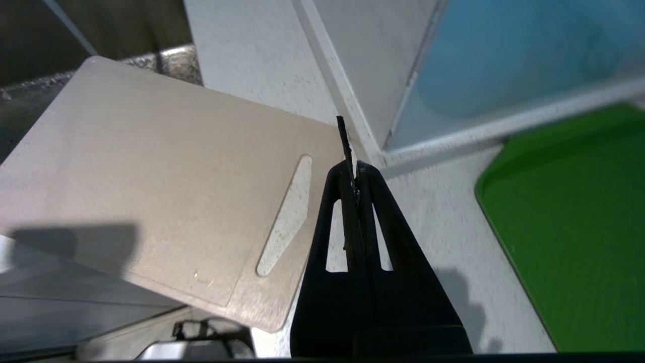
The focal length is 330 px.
* **distance camera to the spot at pixel (607, 278):** 34.7cm.
* **the spot at pixel (39, 229) depth beyond the spot at pixel (367, 30):** 6.8cm.
* **farther from camera (the spot at pixel (109, 35) vs the spot at pixel (551, 130)):** The spot at pixel (109, 35).
* **straight-line distance the spot at pixel (109, 35) to the spot at pixel (164, 150):** 44.6cm.
* **the spot at pixel (624, 243) → the spot at pixel (367, 30) length:** 37.4cm.
* **depth at the spot at pixel (164, 150):** 38.6cm.
